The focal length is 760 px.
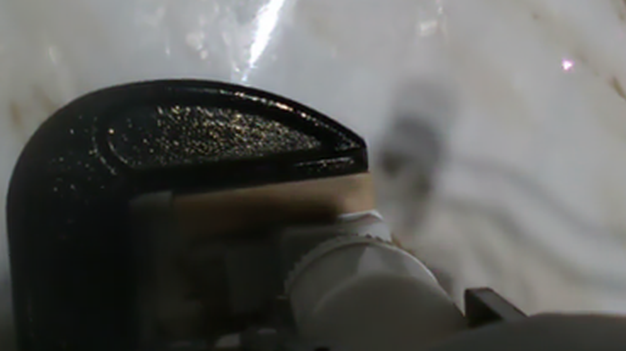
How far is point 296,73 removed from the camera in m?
0.31

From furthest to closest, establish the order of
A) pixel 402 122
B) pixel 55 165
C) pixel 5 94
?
pixel 402 122 > pixel 5 94 > pixel 55 165

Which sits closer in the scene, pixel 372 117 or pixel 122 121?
pixel 122 121

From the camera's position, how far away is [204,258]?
27.3 centimetres

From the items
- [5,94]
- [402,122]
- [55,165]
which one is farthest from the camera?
[402,122]

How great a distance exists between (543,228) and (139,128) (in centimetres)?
17.1

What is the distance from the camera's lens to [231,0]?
298mm

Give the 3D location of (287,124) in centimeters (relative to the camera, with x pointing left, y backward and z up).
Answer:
(0.9, -28.3, 1.9)

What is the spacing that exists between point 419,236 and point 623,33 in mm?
117

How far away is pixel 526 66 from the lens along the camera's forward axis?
0.32m

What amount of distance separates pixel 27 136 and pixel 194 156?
71 millimetres

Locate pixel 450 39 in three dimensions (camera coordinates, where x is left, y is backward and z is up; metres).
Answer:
(-0.055, -0.314, 0.055)

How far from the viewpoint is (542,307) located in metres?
0.33

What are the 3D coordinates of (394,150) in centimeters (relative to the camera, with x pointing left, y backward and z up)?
(-3.3, -31.5, 1.0)

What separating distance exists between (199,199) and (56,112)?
0.198 ft

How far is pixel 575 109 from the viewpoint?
1.064 ft

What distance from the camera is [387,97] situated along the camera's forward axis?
1.025 feet

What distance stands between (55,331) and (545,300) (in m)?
0.20

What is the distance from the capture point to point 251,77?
0.30 metres

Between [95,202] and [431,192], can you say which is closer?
[95,202]

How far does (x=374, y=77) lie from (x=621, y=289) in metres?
0.14

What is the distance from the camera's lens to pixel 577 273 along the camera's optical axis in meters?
0.33

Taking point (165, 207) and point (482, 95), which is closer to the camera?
point (165, 207)
